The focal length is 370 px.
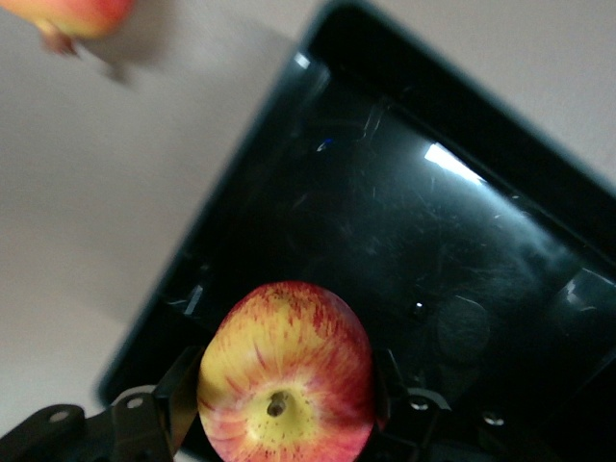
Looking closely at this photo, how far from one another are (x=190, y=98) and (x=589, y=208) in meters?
0.251

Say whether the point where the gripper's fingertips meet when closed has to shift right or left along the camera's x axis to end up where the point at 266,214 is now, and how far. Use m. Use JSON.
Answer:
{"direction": "left", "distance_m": 0.022}

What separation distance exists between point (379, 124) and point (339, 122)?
2.7 cm

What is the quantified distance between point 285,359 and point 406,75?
0.478ft

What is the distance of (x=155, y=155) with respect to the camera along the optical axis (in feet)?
0.868

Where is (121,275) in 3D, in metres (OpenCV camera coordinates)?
(-0.149, 0.032, 0.292)

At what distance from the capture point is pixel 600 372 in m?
0.290

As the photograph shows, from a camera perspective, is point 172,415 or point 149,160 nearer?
point 172,415

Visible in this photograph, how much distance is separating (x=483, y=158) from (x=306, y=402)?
0.634ft

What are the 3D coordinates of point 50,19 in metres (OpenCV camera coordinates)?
(-0.137, -0.113, 0.195)

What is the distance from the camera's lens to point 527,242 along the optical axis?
0.265 meters

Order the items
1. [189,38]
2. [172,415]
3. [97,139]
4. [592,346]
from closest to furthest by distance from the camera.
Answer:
[172,415], [189,38], [97,139], [592,346]

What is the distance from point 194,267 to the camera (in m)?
0.272

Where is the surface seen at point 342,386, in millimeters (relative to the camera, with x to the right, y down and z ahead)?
(11, 54, 132)

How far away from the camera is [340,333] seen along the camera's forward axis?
0.460ft

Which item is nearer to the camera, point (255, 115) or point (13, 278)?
point (255, 115)

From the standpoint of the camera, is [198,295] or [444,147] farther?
[198,295]

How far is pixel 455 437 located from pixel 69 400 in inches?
13.82

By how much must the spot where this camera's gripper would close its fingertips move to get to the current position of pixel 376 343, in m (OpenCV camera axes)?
(0.062, 0.022, 0.128)

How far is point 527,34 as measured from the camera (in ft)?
0.755

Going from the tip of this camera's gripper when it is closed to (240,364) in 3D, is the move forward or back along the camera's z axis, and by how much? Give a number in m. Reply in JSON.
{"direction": "back", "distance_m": 0.034}

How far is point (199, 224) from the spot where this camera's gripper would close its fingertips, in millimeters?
88

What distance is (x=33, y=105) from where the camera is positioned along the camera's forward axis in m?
0.260

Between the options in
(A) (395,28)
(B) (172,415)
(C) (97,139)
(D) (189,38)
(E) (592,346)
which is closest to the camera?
(B) (172,415)

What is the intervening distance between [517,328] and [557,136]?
0.143 m

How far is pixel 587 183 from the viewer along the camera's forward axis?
170 millimetres

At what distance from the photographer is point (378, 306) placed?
28.4cm
